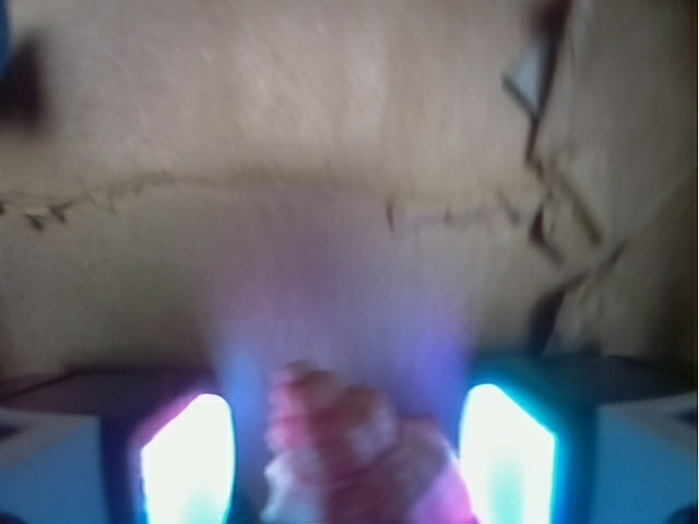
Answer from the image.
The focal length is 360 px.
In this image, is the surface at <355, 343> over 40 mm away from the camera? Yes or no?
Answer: Yes.
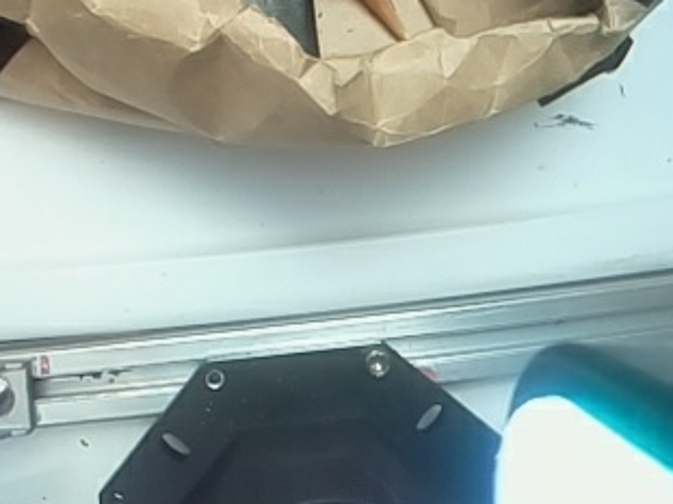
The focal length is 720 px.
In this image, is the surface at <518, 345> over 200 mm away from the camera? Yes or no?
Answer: Yes.
